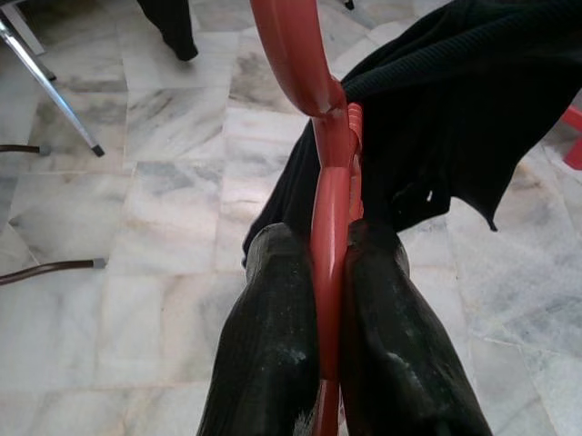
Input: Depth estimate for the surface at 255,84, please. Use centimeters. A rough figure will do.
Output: 113 cm.
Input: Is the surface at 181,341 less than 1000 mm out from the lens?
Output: Yes.
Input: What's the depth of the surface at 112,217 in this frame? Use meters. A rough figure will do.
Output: 0.92 m.
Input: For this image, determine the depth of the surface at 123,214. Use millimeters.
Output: 924 mm.
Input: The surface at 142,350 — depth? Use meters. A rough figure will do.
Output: 0.78 m.
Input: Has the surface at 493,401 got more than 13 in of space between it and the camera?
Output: Yes.
